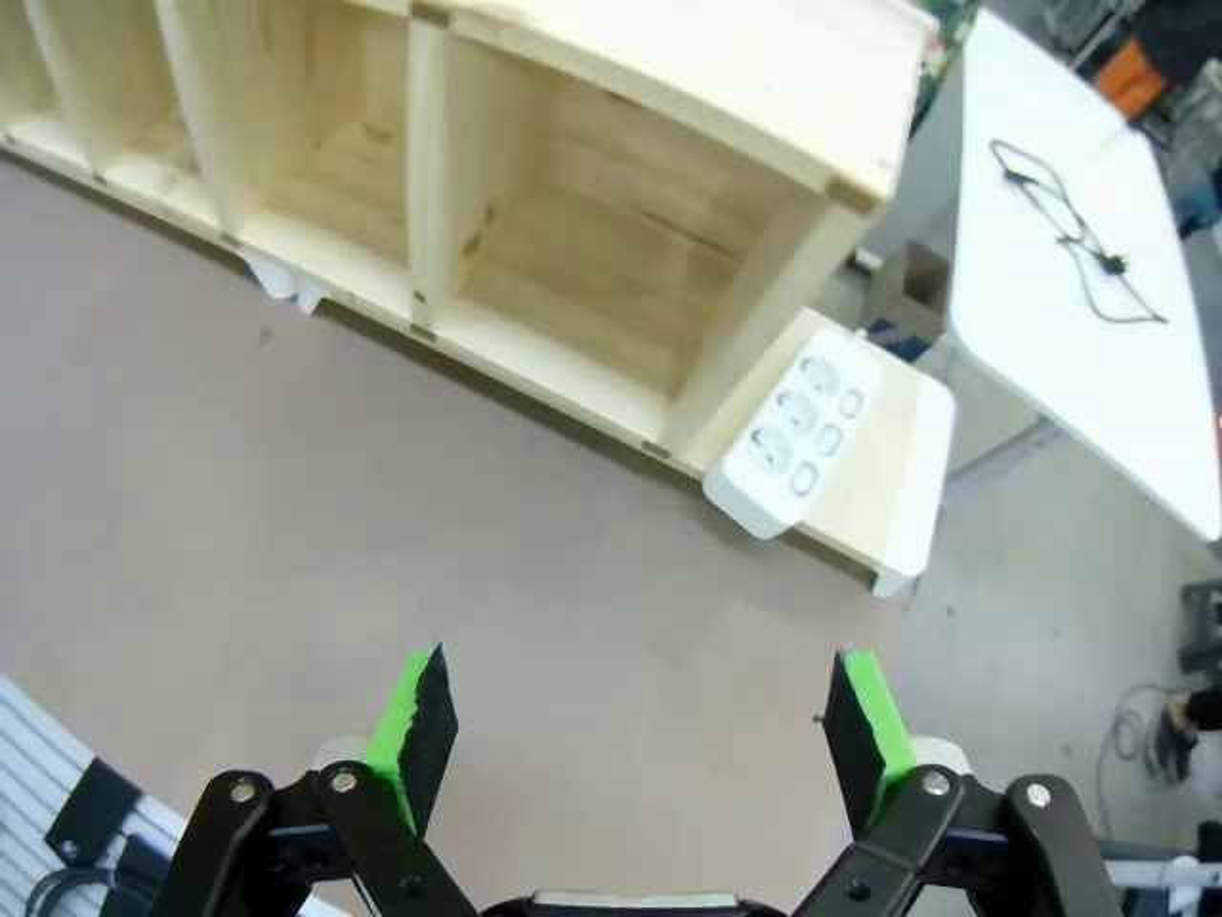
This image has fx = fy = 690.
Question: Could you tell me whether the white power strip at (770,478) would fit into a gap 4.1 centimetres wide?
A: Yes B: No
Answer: B

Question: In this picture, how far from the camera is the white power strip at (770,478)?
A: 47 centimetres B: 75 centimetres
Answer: A

